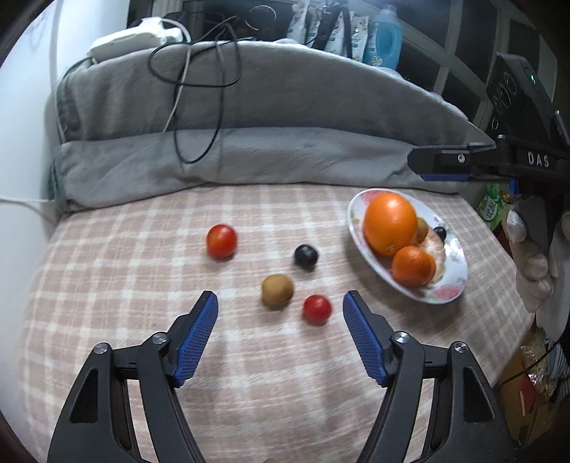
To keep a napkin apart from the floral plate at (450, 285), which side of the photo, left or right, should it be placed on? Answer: left
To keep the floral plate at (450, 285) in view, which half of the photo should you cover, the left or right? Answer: left
